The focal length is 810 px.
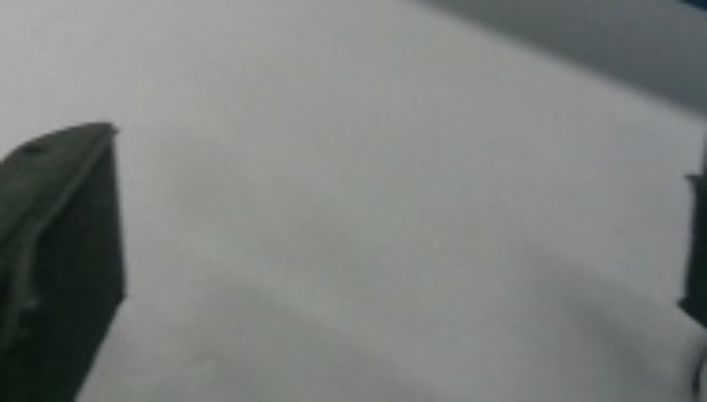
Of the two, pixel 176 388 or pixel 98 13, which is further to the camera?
pixel 98 13

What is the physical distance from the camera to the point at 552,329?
0.392ft

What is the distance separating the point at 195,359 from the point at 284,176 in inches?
1.22

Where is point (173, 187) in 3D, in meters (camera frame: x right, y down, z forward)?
(-0.028, -0.002, 0.127)

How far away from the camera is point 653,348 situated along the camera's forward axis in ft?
0.389

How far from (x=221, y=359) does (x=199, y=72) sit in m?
0.049

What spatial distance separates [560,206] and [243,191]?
4.9 centimetres

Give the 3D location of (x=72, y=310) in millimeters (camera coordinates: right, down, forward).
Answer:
(-27, 11, 80)

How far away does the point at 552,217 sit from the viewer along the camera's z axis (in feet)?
0.415

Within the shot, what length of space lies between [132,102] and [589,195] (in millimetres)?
76

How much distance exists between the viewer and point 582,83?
0.137 metres

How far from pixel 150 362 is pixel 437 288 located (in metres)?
0.042

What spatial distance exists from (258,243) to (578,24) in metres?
0.069

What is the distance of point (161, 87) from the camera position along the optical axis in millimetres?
135

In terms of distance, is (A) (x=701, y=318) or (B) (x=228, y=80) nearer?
(A) (x=701, y=318)

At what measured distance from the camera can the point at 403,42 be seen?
0.140 m

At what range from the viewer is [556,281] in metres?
0.122

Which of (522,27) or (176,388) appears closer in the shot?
(176,388)

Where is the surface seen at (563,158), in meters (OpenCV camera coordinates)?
(0.034, -0.007, 0.131)

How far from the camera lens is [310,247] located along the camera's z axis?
0.124 meters

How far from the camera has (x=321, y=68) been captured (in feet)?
0.451
